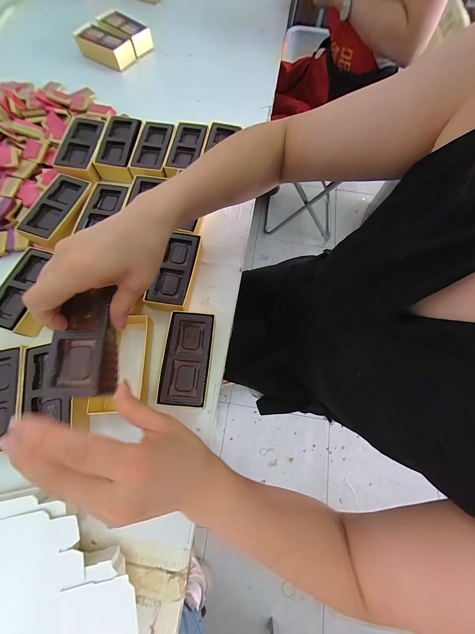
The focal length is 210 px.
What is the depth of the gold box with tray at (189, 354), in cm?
27.2
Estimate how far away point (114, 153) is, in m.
0.357
